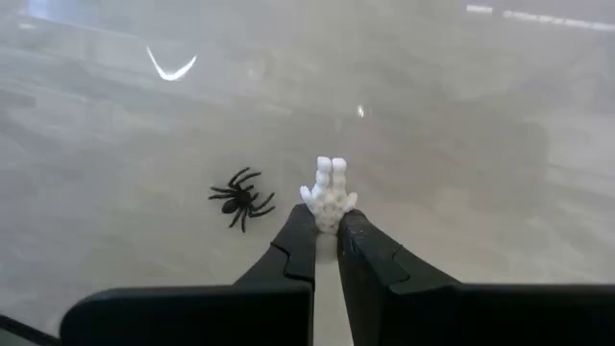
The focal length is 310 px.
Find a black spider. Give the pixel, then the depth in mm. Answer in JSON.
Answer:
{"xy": [240, 201], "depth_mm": 151}

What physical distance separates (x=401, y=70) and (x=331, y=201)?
5.7 cm

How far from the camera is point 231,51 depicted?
13.3 cm

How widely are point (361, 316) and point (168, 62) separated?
13.2 centimetres

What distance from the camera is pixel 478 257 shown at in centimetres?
12.8

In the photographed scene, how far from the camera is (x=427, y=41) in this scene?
112mm

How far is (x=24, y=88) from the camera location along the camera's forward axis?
170mm

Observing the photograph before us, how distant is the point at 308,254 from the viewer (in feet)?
0.236

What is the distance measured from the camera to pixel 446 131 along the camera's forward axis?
0.118m

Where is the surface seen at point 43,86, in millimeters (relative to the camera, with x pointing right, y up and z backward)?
(-141, 47, -165)

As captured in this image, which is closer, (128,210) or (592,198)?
(592,198)

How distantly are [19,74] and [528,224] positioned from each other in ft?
0.842

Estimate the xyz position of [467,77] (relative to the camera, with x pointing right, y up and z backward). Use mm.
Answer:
(58, 34, -112)

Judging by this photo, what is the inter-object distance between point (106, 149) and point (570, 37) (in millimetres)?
206

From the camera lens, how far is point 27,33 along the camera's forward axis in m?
0.159

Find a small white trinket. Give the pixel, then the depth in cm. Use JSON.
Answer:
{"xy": [327, 195], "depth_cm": 10.4}

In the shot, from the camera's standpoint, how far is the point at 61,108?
0.546ft

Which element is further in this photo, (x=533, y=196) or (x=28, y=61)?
(x=28, y=61)

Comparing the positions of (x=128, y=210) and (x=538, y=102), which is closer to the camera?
(x=538, y=102)
